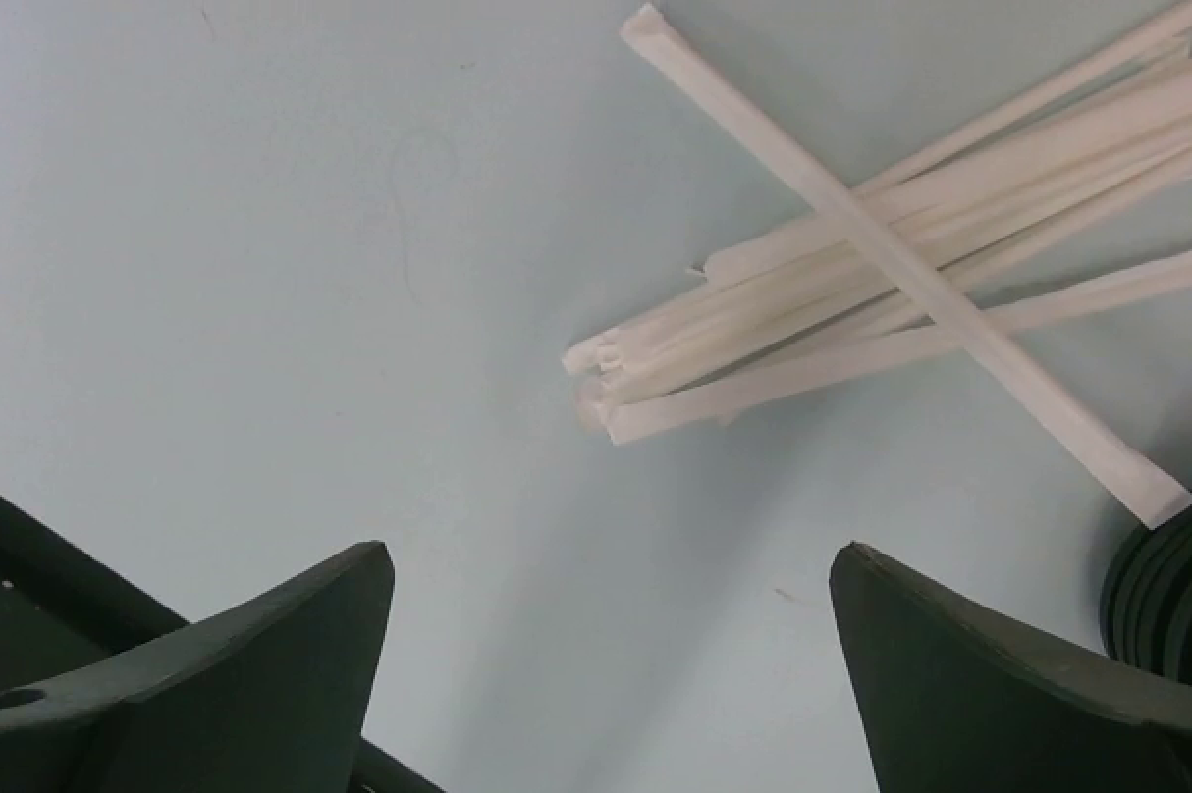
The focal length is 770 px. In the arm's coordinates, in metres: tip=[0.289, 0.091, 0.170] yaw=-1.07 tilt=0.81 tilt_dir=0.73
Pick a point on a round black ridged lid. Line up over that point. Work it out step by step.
Round black ridged lid: pixel (1179, 587)
Where the gripper would land: (708, 475)
Offset right in the picture ≈ 0.143 m
Offset up in the picture ≈ -0.026 m
Picture right, in the arm's axes = (cos(yaw), sin(yaw)) = (cos(-1.07), sin(-1.07)) = (0.480, -0.877)
Picture up, in the arm's axes = (-sin(yaw), cos(yaw)) = (0.877, 0.480)
Move = offset right · picture right + offset up · picture up = 0.143 · (0.480, -0.877) + (-0.026) · (0.877, 0.480) = (0.046, -0.138) m
Goal = tip + move = (0.289, 0.091) + (0.046, -0.138) = (0.335, -0.047) m
Length of the move = √(0.046² + (-0.138)²) = 0.145 m
Already lined up (within 0.02 m)? 0.145 ≥ 0.02, so no
